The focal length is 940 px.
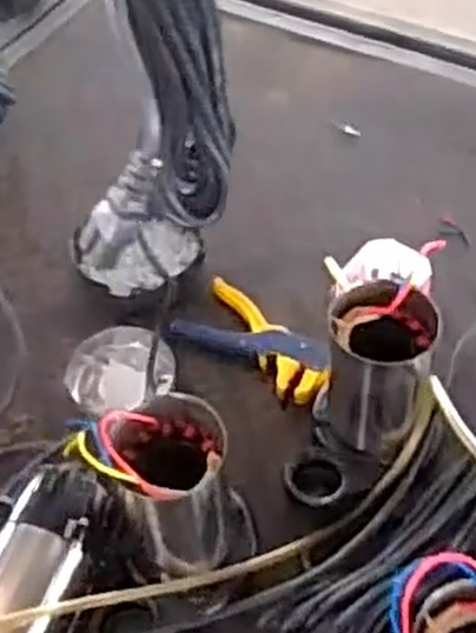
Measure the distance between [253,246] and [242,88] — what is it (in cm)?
28.2

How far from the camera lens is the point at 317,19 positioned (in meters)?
1.337

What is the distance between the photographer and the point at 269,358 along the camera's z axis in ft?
3.140

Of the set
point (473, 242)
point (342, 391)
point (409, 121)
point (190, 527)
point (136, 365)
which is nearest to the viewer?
point (190, 527)

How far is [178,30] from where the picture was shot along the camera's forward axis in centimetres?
49.9

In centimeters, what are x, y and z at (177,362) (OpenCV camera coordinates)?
(-6.1, 4.6, 95.1)

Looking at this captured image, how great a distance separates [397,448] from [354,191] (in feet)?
1.391

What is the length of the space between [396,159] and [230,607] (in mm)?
614

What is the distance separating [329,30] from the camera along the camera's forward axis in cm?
132.7

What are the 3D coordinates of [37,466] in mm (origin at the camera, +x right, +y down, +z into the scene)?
(-175, 130, 833)

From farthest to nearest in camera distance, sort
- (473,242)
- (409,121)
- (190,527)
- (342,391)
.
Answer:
(409,121) → (473,242) → (342,391) → (190,527)

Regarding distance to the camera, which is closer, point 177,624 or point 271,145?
point 177,624

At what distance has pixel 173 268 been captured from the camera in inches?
40.66

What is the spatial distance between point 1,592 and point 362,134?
718 millimetres

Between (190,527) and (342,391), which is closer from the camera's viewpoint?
(190,527)

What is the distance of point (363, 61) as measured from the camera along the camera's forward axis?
4.110 ft

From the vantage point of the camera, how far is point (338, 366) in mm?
819

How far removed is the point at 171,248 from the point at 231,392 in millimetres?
198

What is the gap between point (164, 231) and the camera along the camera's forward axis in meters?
1.064

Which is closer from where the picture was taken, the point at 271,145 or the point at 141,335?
the point at 141,335

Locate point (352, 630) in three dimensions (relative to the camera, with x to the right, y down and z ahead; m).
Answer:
(0.089, 0.243, 0.764)

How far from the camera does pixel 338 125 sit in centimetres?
120.2

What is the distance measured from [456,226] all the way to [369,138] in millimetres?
172
